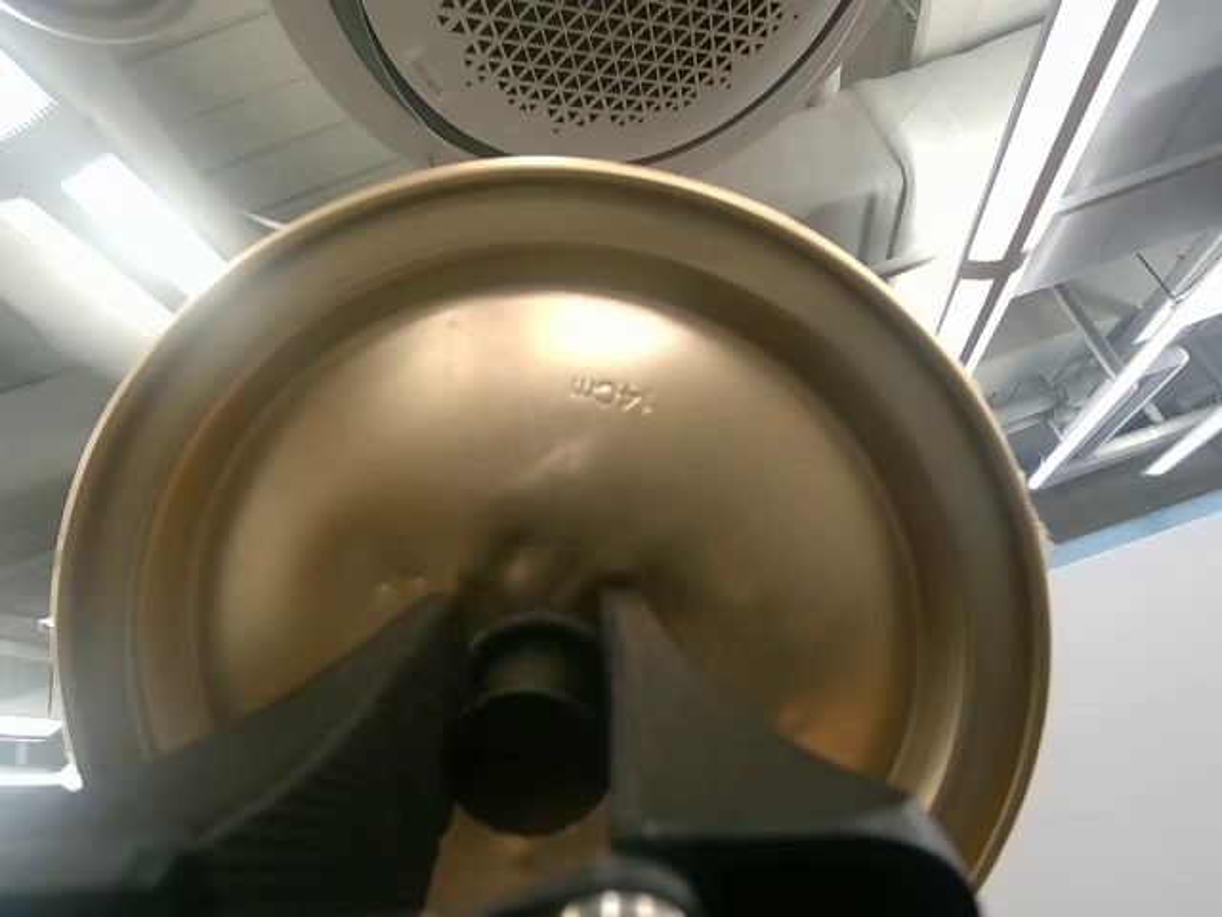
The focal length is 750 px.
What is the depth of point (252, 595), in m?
0.142
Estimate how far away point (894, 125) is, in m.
1.835
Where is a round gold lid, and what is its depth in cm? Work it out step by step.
Position in the image: (516, 383)
Edges: (95, 443), (1038, 548)
Apparent span = sqrt((1038 - 95)^2 + (548 - 443)^2) = 949 px
True span: about 16.8 cm
Depth = focal length * true span / apparent span = 750 * 16.8 / 949 = 13.3 cm
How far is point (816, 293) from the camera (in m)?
0.129
